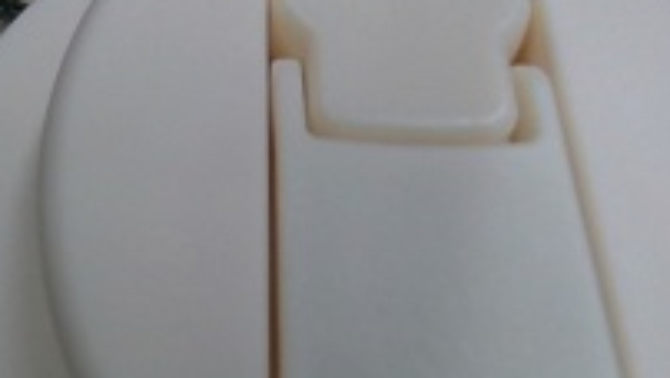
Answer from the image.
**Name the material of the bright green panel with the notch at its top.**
The notched panel is off-white, not green.

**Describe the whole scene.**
This is a blurry close-up of an off-white, smooth object that looks like molded plastic. A panel with a notched top sits beside a narrow dark gap, with a rounded tab fitting into the notch. A small dark patch shows in the top-left corner.

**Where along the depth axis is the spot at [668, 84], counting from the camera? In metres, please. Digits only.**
0.068

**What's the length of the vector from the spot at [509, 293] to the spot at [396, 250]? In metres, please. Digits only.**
0.009

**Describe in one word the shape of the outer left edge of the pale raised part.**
Curved

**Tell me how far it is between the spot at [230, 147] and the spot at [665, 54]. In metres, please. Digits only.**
0.042

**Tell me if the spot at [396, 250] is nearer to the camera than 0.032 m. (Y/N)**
N.

